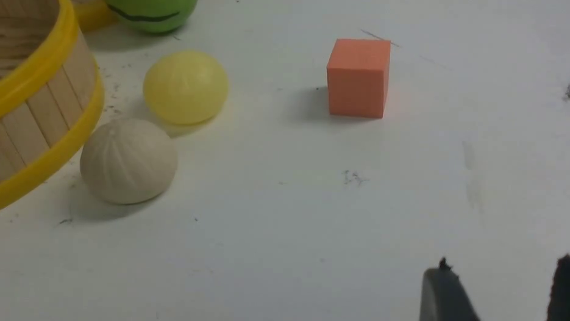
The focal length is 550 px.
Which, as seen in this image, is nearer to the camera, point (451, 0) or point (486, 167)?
point (486, 167)

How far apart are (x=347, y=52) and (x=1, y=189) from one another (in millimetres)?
218

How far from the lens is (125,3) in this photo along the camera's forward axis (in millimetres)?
425

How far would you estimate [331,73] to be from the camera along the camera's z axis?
33.4 centimetres

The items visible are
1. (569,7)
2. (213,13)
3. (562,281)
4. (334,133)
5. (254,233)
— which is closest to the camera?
(562,281)

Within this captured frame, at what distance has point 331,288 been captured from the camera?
0.259 metres

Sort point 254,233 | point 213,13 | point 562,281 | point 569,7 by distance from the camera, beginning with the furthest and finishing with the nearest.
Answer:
point 213,13
point 569,7
point 254,233
point 562,281

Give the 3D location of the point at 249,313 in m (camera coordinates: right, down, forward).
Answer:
(-0.016, 0.070, 0.253)

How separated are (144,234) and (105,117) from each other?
4.63 inches

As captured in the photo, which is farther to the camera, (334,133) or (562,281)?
(334,133)

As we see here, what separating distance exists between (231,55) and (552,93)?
22.2 centimetres

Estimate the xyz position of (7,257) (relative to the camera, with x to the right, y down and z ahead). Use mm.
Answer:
(-147, 51, 292)

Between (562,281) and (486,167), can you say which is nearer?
(562,281)

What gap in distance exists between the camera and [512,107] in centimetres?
34.4

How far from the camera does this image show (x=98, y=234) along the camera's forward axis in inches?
11.78

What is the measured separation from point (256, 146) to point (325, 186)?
0.184 ft

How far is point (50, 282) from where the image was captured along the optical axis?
0.278 meters

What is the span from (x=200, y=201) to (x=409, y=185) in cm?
11.6

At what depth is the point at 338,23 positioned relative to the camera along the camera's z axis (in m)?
0.441

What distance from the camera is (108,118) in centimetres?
37.7

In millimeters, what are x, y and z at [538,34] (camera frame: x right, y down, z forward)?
(181, -90, 399)

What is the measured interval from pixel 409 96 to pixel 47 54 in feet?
0.728

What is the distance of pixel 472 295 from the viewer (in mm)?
249
